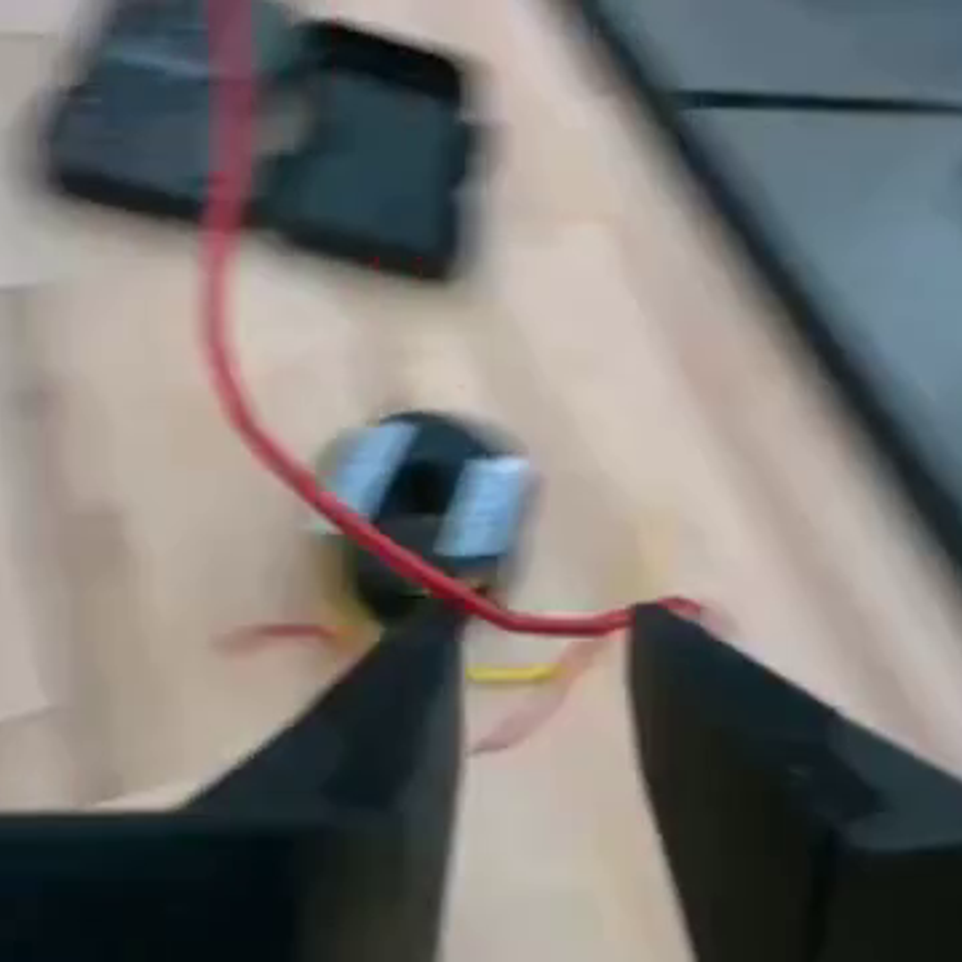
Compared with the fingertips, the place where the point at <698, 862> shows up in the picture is lower.
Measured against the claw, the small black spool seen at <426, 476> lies left.
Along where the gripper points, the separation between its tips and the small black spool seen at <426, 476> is 17.5 cm.
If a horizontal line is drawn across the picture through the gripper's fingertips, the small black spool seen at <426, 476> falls above it.
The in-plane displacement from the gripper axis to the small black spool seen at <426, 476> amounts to 2.5 cm left and 4.3 cm down.
